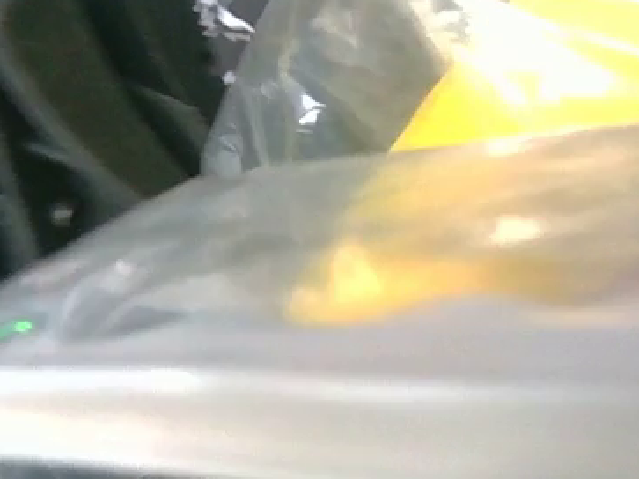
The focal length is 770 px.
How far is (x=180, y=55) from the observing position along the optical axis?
7.05 inches

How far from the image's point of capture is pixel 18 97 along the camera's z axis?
5.79 inches

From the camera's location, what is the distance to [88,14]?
170 millimetres

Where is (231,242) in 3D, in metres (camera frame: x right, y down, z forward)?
(-0.021, 0.001, 0.184)

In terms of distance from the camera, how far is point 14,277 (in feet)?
0.633

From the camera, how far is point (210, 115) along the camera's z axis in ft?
0.610

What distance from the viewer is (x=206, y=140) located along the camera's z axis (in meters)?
0.185

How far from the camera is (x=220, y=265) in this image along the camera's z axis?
0.184 m

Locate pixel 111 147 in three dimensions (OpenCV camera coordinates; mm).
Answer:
(-43, -19, 163)

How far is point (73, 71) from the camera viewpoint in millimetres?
153

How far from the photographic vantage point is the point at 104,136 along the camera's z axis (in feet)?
0.527

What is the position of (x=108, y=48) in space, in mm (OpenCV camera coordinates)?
(-46, -41, 173)
